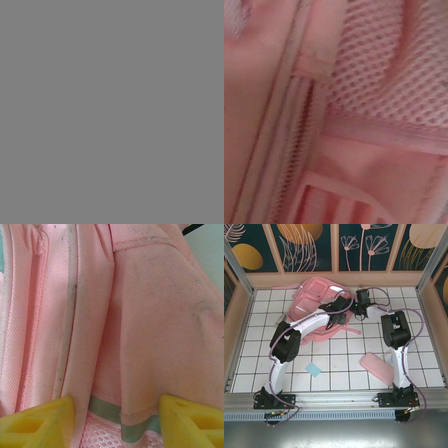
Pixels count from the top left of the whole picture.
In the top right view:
What's the depth of the surface at (345, 66) in this frame, in inches? Answer in JSON.
Answer:
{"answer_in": 4.5}
Please determine how far apart the surface at (345, 66) and the surface at (350, 163) are. Measure in inches. Answer in JSON.
Answer:
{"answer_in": 1.1}
Can you tell how far the surface at (260, 94) is from the camera, in inches? Answer in JSON.
Answer:
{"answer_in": 4.4}
Report the depth value at the surface at (241, 46). Measure in inches. Answer in JSON.
Answer:
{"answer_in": 4.5}
